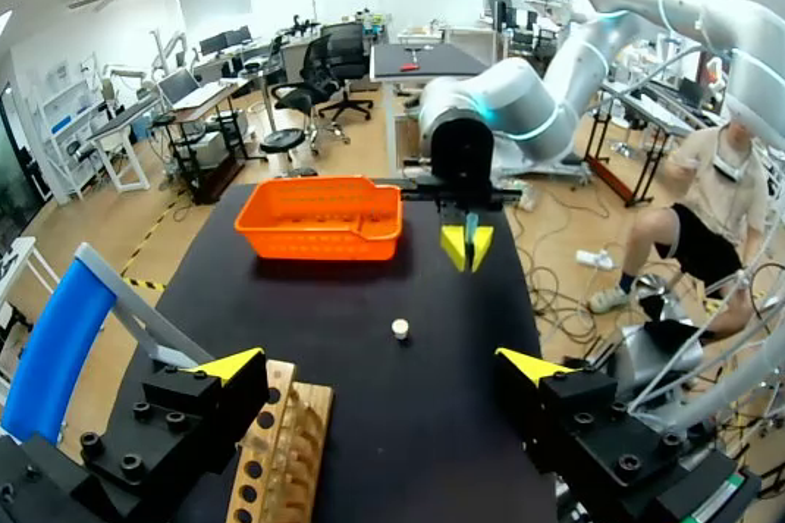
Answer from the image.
Question: what length is the orange bin @ (325,218)
Report lengths in cm.
Answer: 32

Question: Compute the depth of the orange bin @ (325,218) in camera coordinates. Report lengths in cm.
Answer: 64

